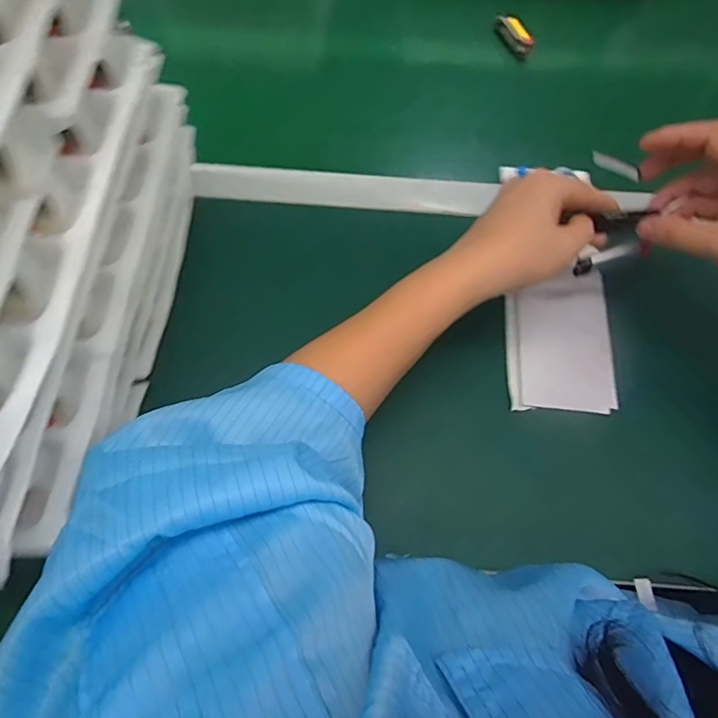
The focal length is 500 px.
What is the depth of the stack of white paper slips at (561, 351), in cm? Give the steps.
Endpoints: (568, 269), (568, 411)
Actual span ≈ 11.2 cm
Span in the image = 411 − 269 = 142 px
Distance = focal length × actual span ÷ span in the image = 500 × 11.2 ÷ 142 = 39.4 cm
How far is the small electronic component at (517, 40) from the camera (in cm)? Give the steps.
Endpoints: (497, 16), (527, 56)
Actual span ≈ 5.7 cm
Span in the image = √((527 − 497)² + (56 − 16)²) = 50 px
Distance = focal length × actual span ÷ span in the image = 500 × 5.7 ÷ 50 = 57.0 cm
